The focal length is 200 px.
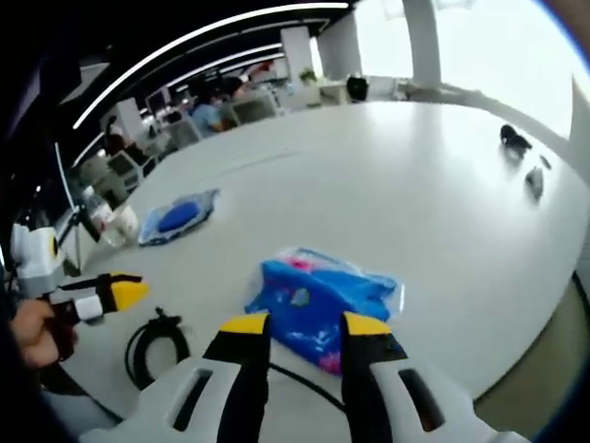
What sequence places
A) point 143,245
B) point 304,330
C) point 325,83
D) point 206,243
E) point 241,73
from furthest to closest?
point 241,73, point 325,83, point 143,245, point 206,243, point 304,330

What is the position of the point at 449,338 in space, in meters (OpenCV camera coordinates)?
(0.147, 0.112, 0.125)

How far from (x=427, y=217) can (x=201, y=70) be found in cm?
608.0

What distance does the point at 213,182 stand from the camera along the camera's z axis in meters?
0.478

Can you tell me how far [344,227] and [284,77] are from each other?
19.633 ft

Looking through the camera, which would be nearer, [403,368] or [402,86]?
[403,368]

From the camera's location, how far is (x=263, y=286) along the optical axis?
20.2 cm

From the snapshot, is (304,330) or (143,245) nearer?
(304,330)

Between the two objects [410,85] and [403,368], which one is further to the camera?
[410,85]

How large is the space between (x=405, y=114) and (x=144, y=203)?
1.071 metres

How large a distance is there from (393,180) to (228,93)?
1979 millimetres

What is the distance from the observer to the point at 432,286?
17.4 cm

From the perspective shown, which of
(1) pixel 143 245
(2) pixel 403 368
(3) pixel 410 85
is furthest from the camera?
(3) pixel 410 85

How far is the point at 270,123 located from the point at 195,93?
9.148ft

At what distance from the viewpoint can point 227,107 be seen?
66.19 inches

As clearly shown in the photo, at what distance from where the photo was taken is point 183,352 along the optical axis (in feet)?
0.545

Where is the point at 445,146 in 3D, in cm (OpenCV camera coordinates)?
(41.3, -21.2, 41.3)

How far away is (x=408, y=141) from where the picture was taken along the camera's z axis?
45.4 cm

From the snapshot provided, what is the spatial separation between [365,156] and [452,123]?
58.2cm

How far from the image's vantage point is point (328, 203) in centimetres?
31.6

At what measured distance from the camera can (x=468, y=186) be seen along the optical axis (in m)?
0.277

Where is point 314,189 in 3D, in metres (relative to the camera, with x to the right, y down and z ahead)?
(0.035, -0.058, 0.355)

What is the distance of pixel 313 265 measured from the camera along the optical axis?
0.230 m
